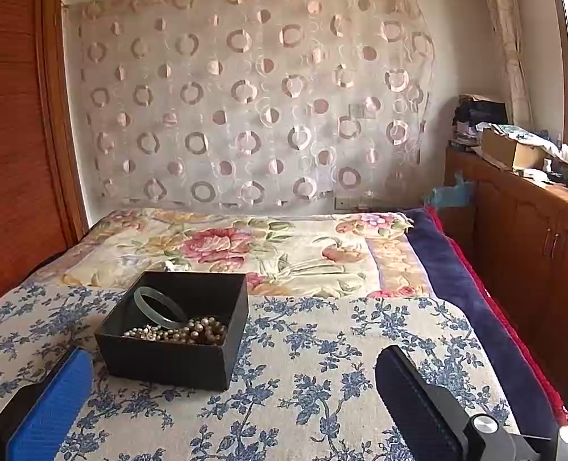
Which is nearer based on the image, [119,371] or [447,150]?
[119,371]

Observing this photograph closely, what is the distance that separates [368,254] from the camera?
1.195 m

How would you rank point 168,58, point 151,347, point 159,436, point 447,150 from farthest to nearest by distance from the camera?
point 447,150, point 168,58, point 151,347, point 159,436

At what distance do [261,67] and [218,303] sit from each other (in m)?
1.886

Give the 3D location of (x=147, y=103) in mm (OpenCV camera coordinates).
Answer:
(-842, -829, 2010)

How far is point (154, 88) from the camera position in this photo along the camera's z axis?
1977mm

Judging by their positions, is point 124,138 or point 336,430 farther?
point 124,138

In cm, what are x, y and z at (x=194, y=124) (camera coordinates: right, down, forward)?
(-54.3, -66.8, 206.8)

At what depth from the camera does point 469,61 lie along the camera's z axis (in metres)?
1.868

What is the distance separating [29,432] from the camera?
0.179 ft

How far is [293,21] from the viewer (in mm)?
1835

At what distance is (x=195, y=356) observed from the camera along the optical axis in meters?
0.279

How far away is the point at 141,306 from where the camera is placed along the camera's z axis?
344 mm

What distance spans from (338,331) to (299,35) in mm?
1963

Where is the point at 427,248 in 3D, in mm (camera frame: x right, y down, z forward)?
(529, 59, 1214)

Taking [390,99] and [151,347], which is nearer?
[151,347]

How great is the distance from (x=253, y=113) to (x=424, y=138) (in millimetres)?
1087

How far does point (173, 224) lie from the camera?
1458 millimetres

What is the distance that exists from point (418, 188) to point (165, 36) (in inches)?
73.41

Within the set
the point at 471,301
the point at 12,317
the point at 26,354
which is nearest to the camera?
the point at 26,354

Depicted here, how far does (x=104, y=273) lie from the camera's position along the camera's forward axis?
3.367ft

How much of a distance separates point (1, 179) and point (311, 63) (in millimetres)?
1730

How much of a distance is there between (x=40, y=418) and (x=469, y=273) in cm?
119.4
